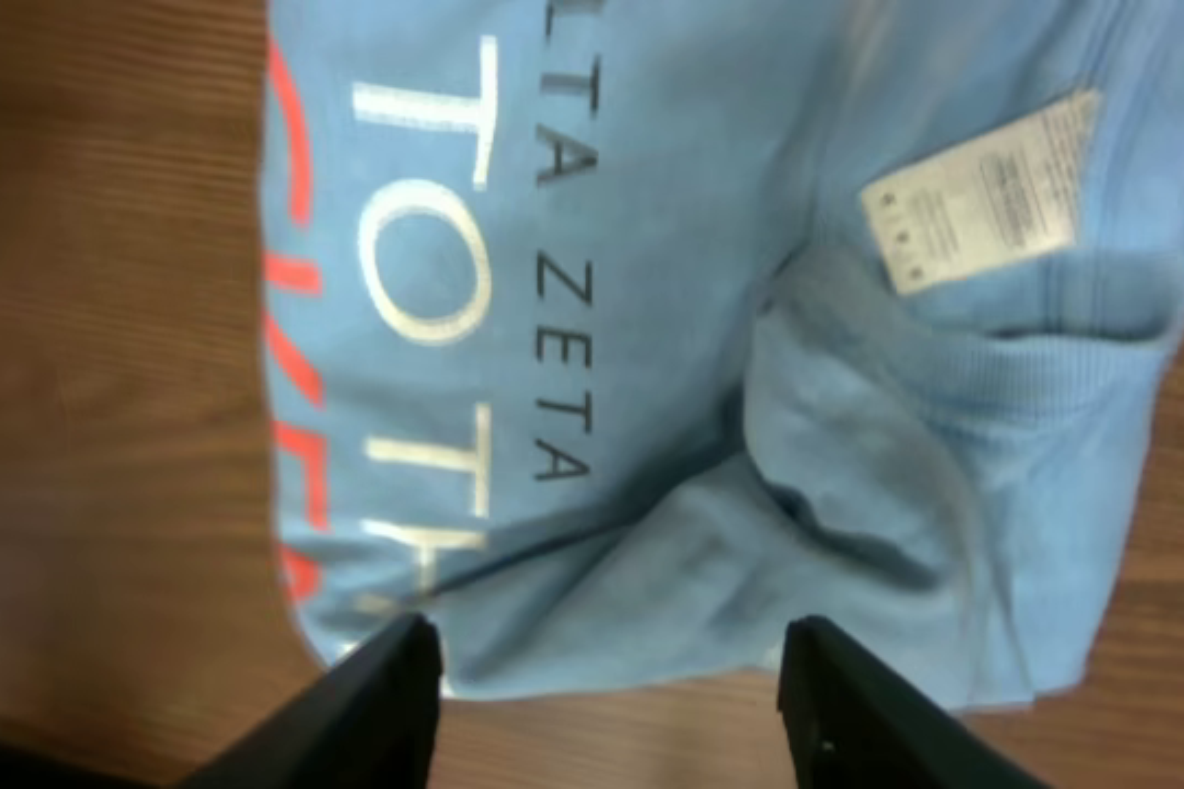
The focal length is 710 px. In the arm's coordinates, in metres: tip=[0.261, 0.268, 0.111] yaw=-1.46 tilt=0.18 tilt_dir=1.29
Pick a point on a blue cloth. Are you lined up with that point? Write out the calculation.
Blue cloth: pixel (647, 446)
Going straight down, the gripper lands at: (671, 412)
Offset right in the picture ≈ -0.006 m
Offset up in the picture ≈ -0.008 m
Picture right, in the arm's axes = (cos(yaw), sin(yaw)) = (cos(-1.46), sin(-1.46)) = (0.111, -0.994)
Picture up, in the arm's axes = (-sin(yaw), cos(yaw)) = (0.994, 0.111)
Move = offset right × picture right + offset up × picture up = -0.006 × (0.111, -0.994) + (-0.008) × (0.994, 0.111) = (-0.009, 0.005) m
Target = tip + move = (0.261, 0.268) + (-0.009, 0.005) = (0.252, 0.273) m
Length of the move = √((-0.009)² + 0.005²) = 0.010 m
Lined up (within 0.02 m)? 0.010 < 0.02, so yes
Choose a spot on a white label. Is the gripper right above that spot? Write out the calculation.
White label: pixel (974, 209)
Going straight down, the gripper lands at: (671, 412)
Offset right in the picture ≈ 0.061 m
Offset up in the picture ≈ 0.051 m
Picture right, in the arm's axes = (cos(yaw), sin(yaw)) = (cos(-1.46), sin(-1.46)) = (0.111, -0.994)
Picture up, in the arm's axes = (-sin(yaw), cos(yaw)) = (0.994, 0.111)
Move = offset right × picture right + offset up × picture up = 0.061 × (0.111, -0.994) + 0.051 × (0.994, 0.111) = (0.057, -0.055) m
Target = tip + move = (0.261, 0.268) + (0.057, -0.055) = (0.318, 0.213) m
Length of the move = √(0.057² + (-0.055)²) = 0.079 m
Lined up (within 0.02 m)? 0.079 ≥ 0.02, so no
